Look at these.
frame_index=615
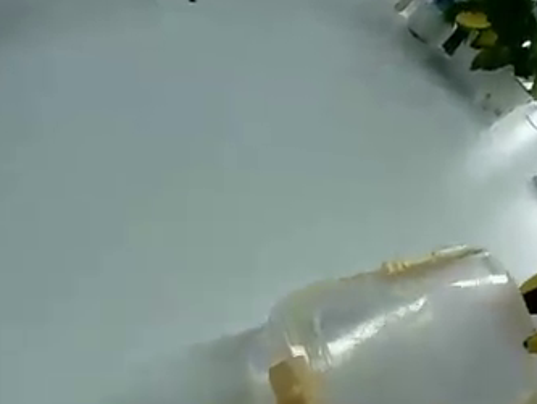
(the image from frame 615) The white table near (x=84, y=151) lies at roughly 21 cm from the camera.
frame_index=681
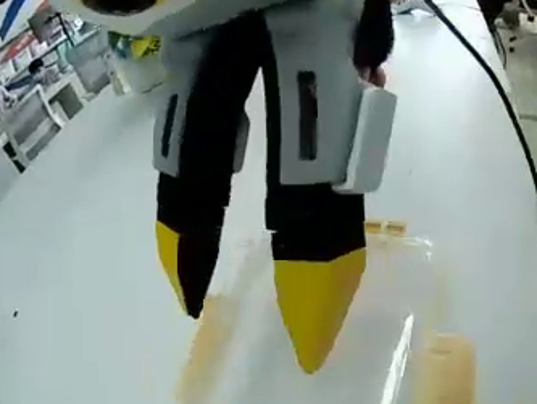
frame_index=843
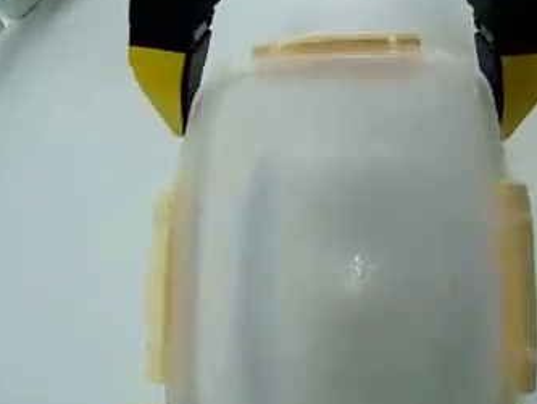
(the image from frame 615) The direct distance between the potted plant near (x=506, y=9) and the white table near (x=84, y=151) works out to 71 cm.
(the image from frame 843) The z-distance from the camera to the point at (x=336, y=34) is 21 cm.
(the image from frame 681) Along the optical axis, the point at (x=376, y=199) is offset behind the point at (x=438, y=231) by 5 cm.
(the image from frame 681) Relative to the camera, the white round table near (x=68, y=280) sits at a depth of 37 cm.
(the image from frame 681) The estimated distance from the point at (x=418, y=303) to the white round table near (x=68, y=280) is 40 cm.
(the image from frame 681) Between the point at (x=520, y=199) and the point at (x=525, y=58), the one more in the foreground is the point at (x=520, y=199).
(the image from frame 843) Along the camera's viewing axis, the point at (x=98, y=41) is 31 cm out.
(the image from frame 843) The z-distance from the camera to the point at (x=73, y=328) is 20 cm.
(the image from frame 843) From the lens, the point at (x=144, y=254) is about 20 cm away.
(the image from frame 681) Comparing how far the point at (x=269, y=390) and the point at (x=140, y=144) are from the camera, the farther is the point at (x=140, y=144).
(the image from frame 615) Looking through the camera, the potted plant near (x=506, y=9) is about 47 cm away.
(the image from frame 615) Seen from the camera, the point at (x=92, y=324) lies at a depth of 15 cm.
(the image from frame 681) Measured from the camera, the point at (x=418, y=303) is 20 cm away.
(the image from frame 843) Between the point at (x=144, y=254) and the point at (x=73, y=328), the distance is 8 cm.
